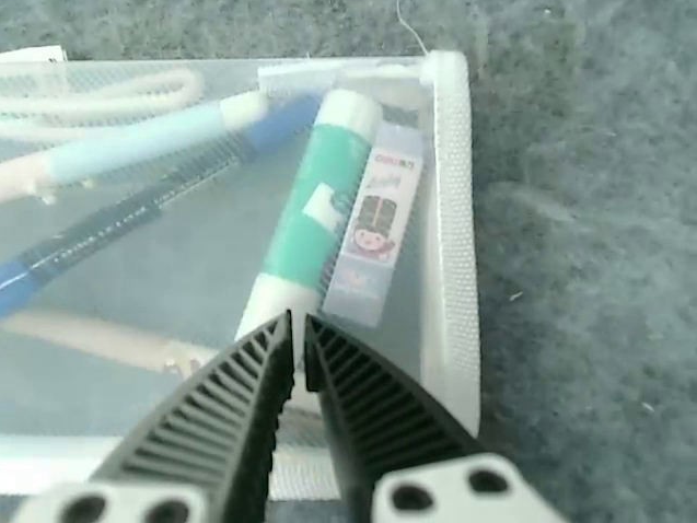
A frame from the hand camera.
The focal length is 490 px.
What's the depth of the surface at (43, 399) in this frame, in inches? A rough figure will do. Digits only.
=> 6
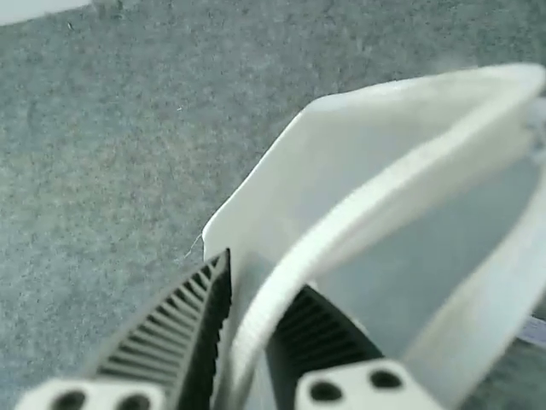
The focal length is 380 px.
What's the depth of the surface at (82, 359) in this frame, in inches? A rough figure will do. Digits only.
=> 11
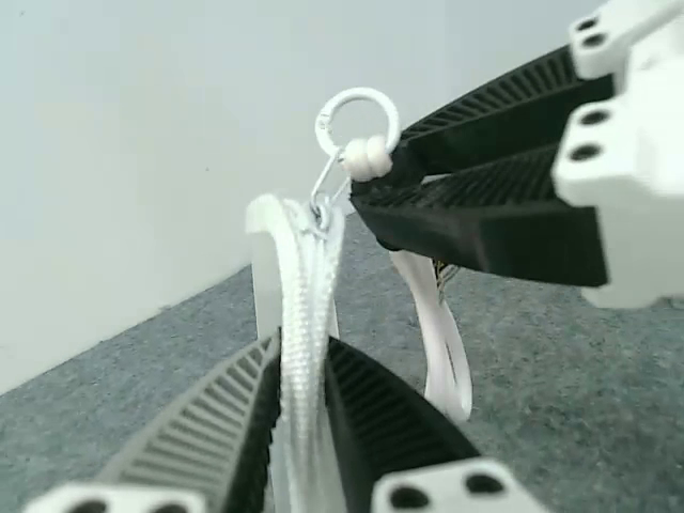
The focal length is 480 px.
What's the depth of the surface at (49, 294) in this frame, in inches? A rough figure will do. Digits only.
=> 18
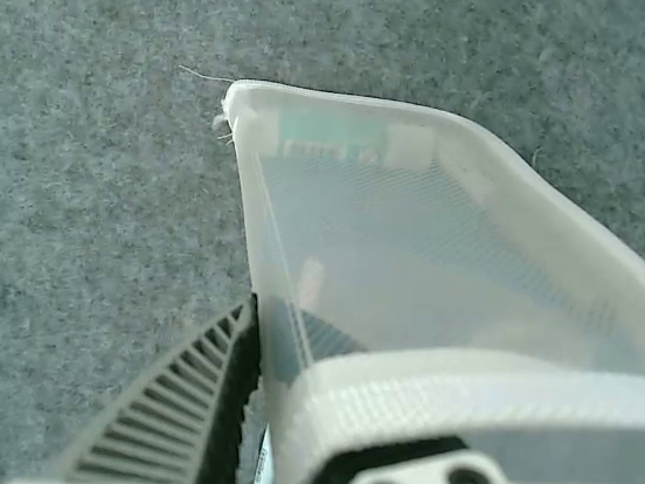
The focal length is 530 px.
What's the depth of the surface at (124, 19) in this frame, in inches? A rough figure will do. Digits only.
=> 10
